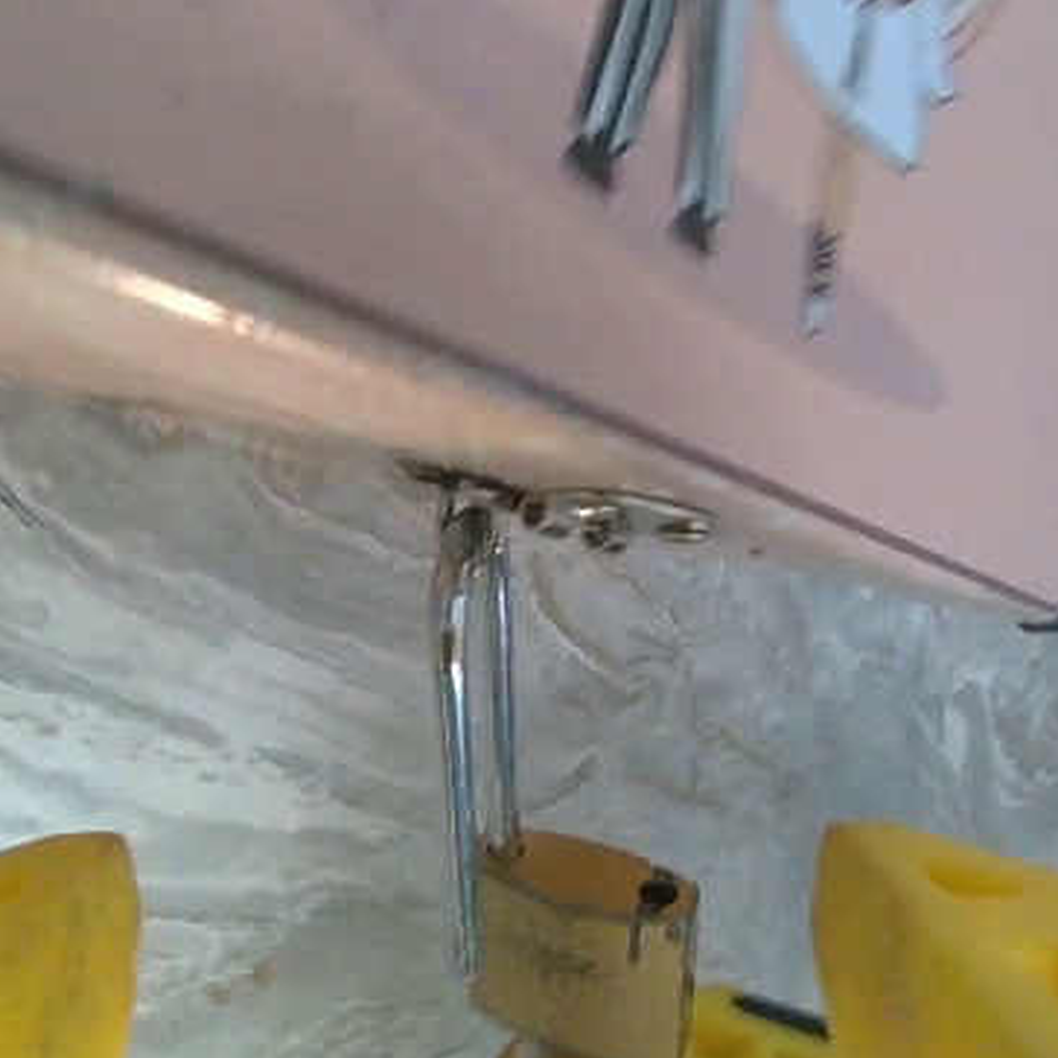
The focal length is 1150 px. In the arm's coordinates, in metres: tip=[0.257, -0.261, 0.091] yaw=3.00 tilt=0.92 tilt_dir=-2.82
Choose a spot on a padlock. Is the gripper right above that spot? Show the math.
Padlock: pixel (578, 934)
Spot straight below the gripper: (4, 711)
Offset right in the image ≈ 0.047 m
Offset up in the image ≈ -0.029 m
Image right, in the arm's axes = (cos(yaw), sin(yaw)) = (cos(3.00), sin(3.00)) = (-0.990, 0.141)
Image up, in the arm's axes = (-sin(yaw), cos(yaw)) = (-0.141, -0.990)
Move = offset right × image right + offset up × image up = 0.047 × (-0.990, 0.141) + (-0.029) × (-0.141, -0.990) = (-0.042, 0.035) m
New position = tip + move = (0.257, -0.261) + (-0.042, 0.035) = (0.215, -0.226) m
Distance to move = √((-0.042)² + 0.035²) = 0.055 m
Lined up (within 0.02 m)? 0.055 ≥ 0.02, so no
